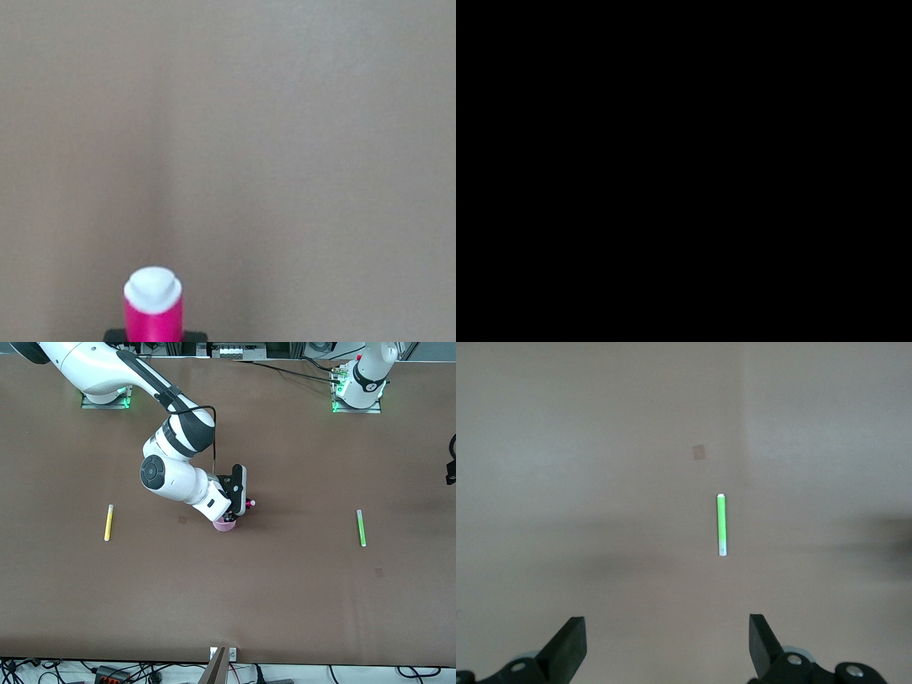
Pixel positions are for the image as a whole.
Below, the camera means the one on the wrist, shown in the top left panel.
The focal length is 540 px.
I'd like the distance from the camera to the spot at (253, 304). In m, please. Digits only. 0.342
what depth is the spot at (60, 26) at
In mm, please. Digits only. 464
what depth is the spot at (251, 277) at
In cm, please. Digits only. 34.9
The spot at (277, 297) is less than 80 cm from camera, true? Yes.
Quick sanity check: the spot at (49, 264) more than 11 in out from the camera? Yes.
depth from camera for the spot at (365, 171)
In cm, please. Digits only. 37.5
